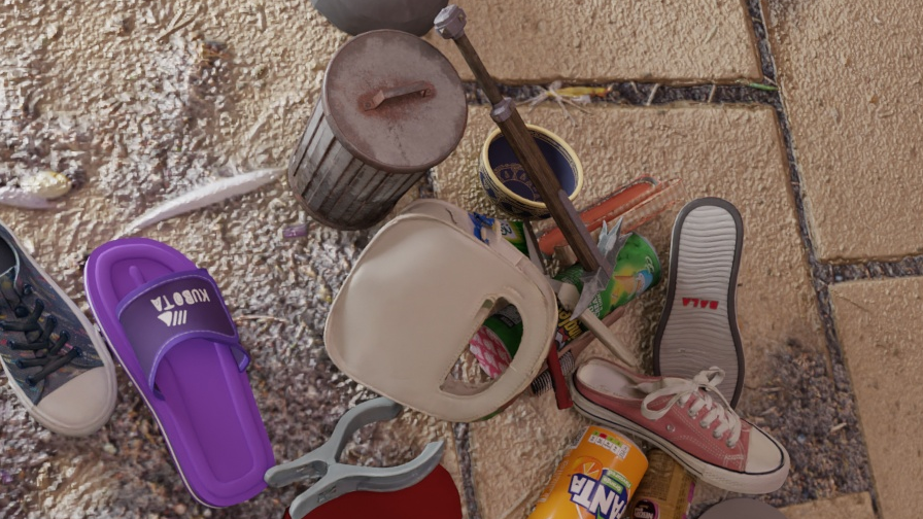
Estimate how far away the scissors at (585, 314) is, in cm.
94.9
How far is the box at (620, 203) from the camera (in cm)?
105.4
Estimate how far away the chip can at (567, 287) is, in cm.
100.6
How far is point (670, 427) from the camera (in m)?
0.928
